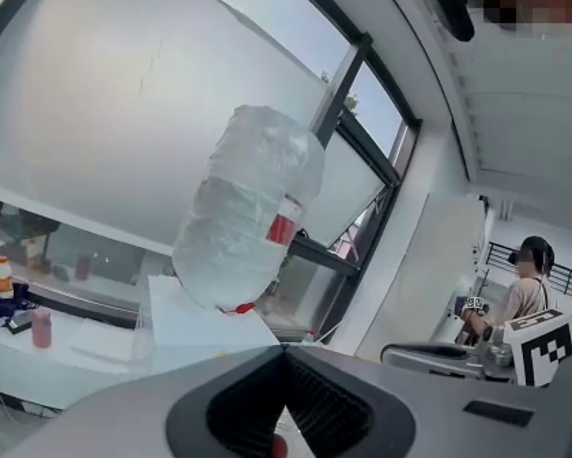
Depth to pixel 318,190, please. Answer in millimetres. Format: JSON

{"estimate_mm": 498}

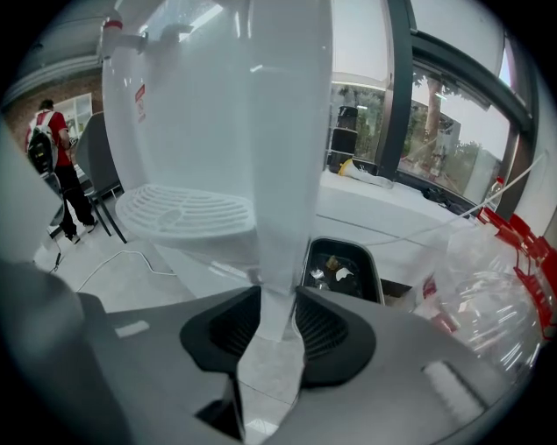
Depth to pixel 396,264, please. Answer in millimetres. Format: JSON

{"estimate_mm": 356}

